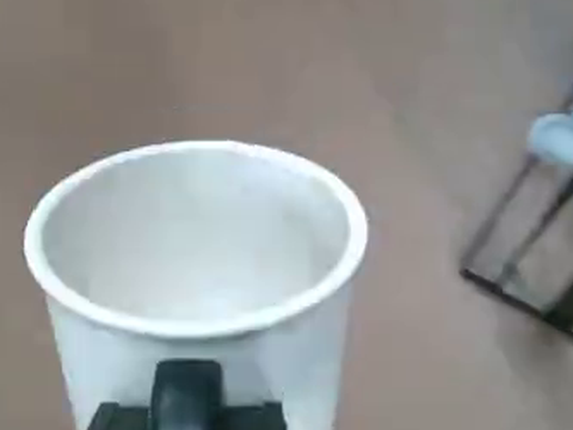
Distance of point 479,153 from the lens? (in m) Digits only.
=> 0.455
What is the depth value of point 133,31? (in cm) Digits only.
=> 54.6
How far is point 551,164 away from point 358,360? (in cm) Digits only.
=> 17.7
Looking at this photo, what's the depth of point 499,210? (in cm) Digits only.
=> 44.0
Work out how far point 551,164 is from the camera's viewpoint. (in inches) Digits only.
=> 17.4
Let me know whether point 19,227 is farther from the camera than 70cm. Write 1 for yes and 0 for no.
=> 0
